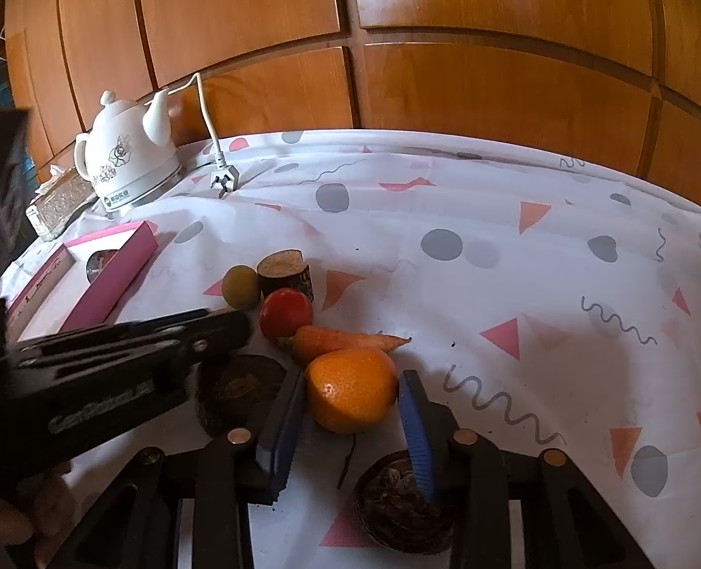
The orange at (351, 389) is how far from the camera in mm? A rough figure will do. 109 mm.
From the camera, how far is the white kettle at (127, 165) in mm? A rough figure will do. 322 mm.
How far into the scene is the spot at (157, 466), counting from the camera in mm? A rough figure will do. 58 mm.
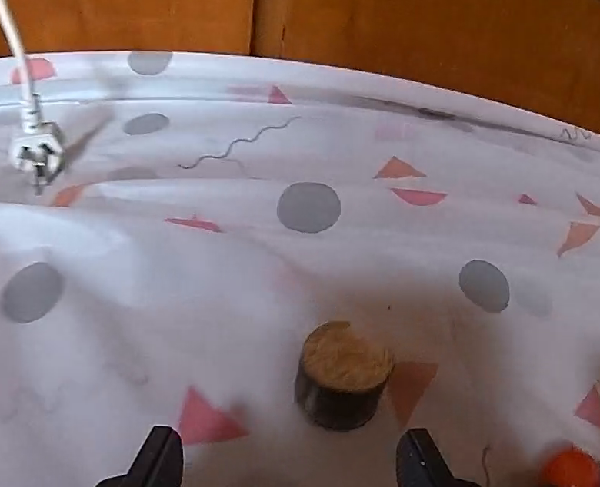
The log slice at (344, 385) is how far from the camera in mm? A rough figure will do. 151 mm.
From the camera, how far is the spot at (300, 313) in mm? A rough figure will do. 195 mm.
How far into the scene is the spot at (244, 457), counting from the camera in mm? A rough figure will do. 147 mm.
